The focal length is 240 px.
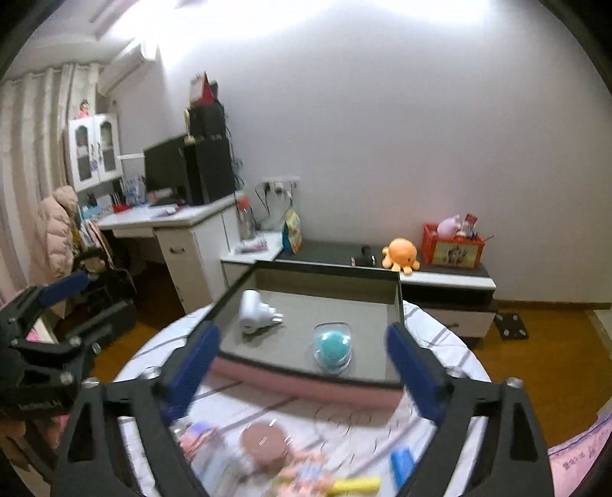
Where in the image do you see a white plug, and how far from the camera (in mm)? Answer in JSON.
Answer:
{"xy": [254, 312], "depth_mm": 345}

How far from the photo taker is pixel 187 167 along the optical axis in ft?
3.64

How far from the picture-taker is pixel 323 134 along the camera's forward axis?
3.798 feet

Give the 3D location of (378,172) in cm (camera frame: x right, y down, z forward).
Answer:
(42.3, -48.4, 116.9)

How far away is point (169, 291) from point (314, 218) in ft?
4.53

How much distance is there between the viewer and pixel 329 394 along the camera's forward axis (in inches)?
9.12

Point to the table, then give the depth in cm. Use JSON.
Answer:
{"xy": [440, 337], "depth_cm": 31.3}

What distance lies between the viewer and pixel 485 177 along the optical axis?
3.159ft

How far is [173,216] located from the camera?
1090 millimetres

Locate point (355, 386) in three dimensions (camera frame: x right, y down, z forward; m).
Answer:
(0.056, 0.128, 0.215)

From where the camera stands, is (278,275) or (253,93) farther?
(253,93)

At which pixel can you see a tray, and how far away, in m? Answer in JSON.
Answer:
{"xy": [306, 379], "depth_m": 0.230}

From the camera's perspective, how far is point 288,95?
3.580 feet

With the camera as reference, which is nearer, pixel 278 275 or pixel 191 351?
pixel 191 351

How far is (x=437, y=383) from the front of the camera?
6.6 centimetres

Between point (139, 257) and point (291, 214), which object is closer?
point (291, 214)

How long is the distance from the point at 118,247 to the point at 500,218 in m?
2.80

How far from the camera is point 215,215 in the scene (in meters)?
1.19

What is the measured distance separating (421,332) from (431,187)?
3.529 feet

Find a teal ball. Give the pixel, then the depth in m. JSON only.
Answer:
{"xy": [332, 344], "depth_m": 0.290}

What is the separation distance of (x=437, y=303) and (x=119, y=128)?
2.95 meters
